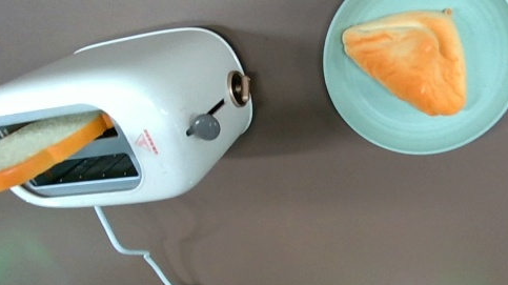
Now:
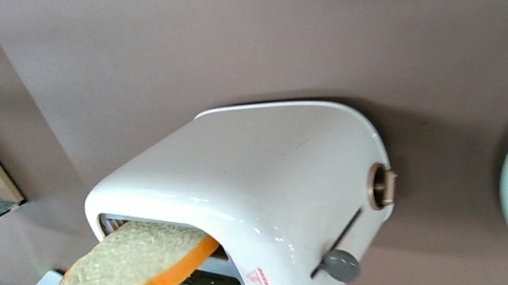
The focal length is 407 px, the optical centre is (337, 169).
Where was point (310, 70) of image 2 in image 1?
[173, 5]
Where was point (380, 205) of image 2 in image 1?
[240, 103]
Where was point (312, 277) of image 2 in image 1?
[188, 134]
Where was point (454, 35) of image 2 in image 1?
out of view
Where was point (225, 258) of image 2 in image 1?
[114, 134]
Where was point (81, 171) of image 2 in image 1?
out of view
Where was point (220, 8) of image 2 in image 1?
out of view
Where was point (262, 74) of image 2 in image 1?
[131, 11]
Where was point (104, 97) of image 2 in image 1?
out of view
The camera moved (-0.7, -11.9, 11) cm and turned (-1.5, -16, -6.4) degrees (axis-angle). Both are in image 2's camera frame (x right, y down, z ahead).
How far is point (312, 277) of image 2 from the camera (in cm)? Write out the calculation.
In image 1: (188, 134)
Lens distortion: small
Without the rotation = (188, 134) rotated by (1.5, 16, 6.4) degrees = (312, 116)
Parallax in y = 116 − 277 = -161 px
Pixels from centre = 116 − 169 = -53 px
Depth = (focal length × move down − pixels from centre × move ahead) ÷ parallax = (407 × (-11.9) − (-53) × 11) ÷ (-161) = (-4843.3 − (-583)) ÷ (-161) = -4260.3 ÷ (-161) = 26.5 cm
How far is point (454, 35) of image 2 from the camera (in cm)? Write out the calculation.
In image 1: out of view, so can't triangulate
Depth by eye ≈ 28.9 cm
